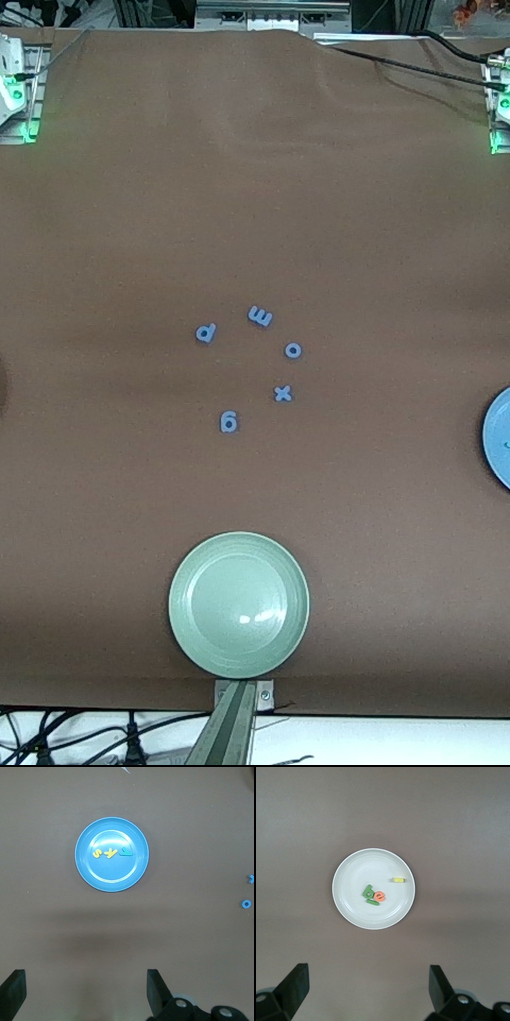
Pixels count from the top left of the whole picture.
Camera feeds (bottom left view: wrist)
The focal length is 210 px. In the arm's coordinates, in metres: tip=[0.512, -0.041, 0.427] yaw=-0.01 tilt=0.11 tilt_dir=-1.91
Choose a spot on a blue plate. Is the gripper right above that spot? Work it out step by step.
Blue plate: at (111, 884)
Where the gripper would land: (101, 890)
Error right in the image ≈ 0.029 m
Error up in the image ≈ 0.015 m
Image right, in the arm's axes = (cos(yaw), sin(yaw)) = (cos(-0.01), sin(-0.01)) = (1.000, -0.010)
Image up, in the arm's axes = (-sin(yaw), cos(yaw)) = (0.010, 1.000)
Move = error right · image right + error up · image up = 0.029 · (1.000, -0.010) + 0.015 · (0.010, 1.000) = (0.029, 0.015) m
Goal = tip + move = (0.512, -0.041) + (0.029, 0.015) = (0.541, -0.026) m
Length of the move = √(0.029² + 0.015²) = 0.033 m
Lined up (within 0.02 m)? 0.033 ≥ 0.02, so no
